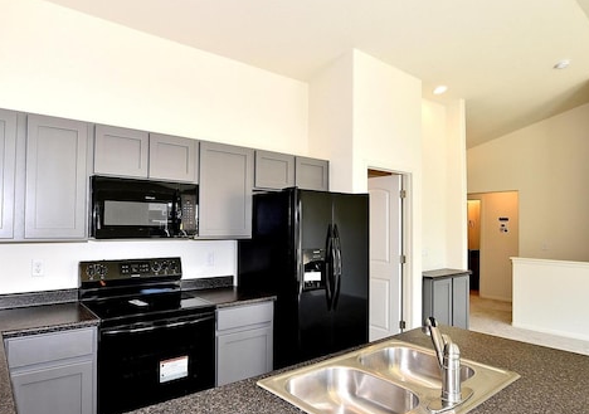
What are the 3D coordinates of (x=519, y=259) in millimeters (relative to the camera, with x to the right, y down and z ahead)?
(3235, 783, 5592)

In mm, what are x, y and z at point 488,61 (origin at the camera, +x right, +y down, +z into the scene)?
(2034, -1522, 4187)

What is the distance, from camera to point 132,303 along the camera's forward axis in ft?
7.85

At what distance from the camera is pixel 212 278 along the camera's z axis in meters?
3.21

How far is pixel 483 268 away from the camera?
789 centimetres

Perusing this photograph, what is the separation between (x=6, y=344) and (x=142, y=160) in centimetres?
136

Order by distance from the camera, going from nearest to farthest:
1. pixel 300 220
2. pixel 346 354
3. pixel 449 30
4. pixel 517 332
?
pixel 346 354, pixel 300 220, pixel 449 30, pixel 517 332

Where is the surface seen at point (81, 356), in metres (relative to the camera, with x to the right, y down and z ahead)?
(-1.17, 0.82, 1.93)

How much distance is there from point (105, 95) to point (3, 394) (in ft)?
7.41

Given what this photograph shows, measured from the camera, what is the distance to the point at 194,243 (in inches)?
124

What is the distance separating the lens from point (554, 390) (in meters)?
1.26

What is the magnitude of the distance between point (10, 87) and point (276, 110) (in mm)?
2217

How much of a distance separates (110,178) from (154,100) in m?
0.91

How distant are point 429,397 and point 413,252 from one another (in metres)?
3.08

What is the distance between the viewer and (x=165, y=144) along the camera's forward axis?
270 cm

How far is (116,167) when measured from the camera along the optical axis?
96.8 inches

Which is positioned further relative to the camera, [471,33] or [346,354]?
[471,33]

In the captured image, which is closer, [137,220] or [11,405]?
[11,405]

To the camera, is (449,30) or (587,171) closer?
(449,30)

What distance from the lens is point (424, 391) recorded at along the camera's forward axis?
48.5 inches

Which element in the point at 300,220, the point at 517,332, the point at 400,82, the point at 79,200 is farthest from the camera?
the point at 517,332

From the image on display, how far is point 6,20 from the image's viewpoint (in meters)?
2.41

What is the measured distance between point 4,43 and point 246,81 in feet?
6.21
